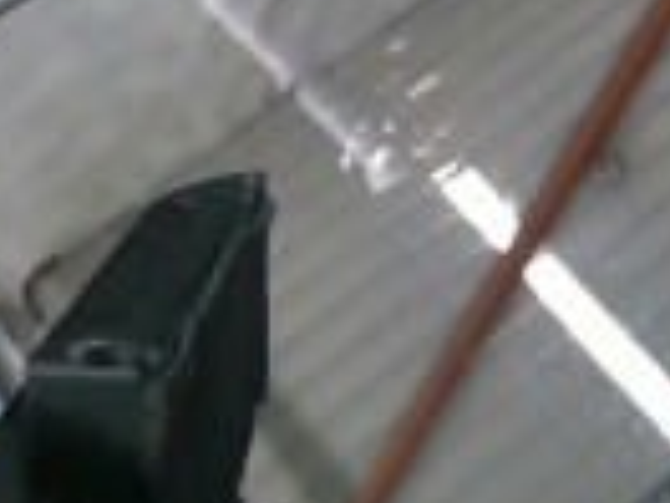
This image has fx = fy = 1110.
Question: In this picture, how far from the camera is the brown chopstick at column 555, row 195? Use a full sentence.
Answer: The camera sees the brown chopstick at column 555, row 195 at a depth of 0.256 metres.

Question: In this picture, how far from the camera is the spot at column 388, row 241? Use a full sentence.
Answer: The camera sees the spot at column 388, row 241 at a depth of 0.263 metres.

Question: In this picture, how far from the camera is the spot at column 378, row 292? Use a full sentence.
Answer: The camera sees the spot at column 378, row 292 at a depth of 0.258 metres.

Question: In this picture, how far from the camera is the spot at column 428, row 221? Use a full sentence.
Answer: The camera sees the spot at column 428, row 221 at a depth of 0.263 metres.

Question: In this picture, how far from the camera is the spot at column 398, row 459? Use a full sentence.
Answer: The camera sees the spot at column 398, row 459 at a depth of 0.237 metres.

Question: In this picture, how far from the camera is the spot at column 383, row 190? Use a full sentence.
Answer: The camera sees the spot at column 383, row 190 at a depth of 0.270 metres.

